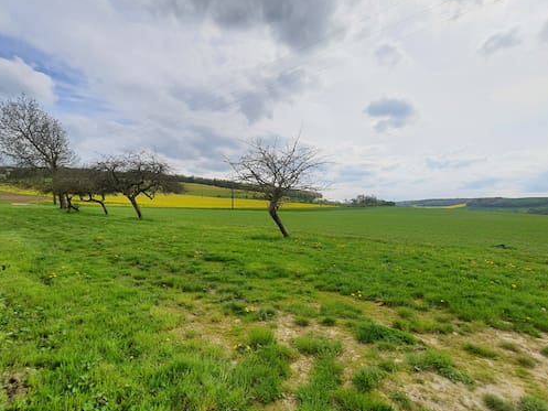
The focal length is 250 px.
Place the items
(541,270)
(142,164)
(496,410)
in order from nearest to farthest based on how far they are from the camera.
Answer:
1. (496,410)
2. (541,270)
3. (142,164)

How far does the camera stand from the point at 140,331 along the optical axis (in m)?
3.83

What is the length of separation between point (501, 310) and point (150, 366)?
7.17m

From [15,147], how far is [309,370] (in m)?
37.8

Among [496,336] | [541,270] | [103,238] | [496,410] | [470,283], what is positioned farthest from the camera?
[103,238]

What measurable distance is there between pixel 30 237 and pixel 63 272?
295 inches

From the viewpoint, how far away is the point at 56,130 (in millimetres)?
28567

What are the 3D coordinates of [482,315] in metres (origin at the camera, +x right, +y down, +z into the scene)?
(4.41, 2.40, 5.33)

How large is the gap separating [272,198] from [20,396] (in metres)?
13.8

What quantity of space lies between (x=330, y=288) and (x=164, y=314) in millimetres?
4271

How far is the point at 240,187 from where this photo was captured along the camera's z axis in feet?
52.6

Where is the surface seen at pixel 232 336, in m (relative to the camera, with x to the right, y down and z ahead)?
(-0.73, 2.29, 4.11)

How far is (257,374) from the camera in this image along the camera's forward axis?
313 cm

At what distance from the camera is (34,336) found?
343 centimetres

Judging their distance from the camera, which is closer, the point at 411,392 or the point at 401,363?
the point at 411,392

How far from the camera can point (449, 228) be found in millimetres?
34948

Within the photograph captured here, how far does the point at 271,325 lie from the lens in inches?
180

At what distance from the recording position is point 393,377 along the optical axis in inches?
129

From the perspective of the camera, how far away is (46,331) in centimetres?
358

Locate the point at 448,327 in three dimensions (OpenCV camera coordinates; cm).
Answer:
(333, 240, 478)

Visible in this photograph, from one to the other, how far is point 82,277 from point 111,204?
2151 inches

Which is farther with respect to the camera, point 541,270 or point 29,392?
point 541,270

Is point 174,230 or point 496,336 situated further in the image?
point 174,230
